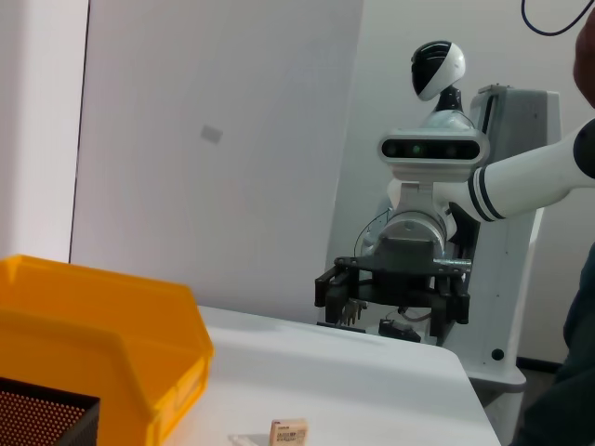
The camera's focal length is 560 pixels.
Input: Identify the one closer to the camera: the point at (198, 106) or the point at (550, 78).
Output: The point at (198, 106).
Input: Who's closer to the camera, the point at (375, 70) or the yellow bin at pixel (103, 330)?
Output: The yellow bin at pixel (103, 330).
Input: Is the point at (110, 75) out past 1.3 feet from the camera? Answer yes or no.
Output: Yes.
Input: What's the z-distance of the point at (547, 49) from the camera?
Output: 8.8 feet.
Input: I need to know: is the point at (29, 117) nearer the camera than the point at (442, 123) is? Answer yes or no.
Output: Yes.
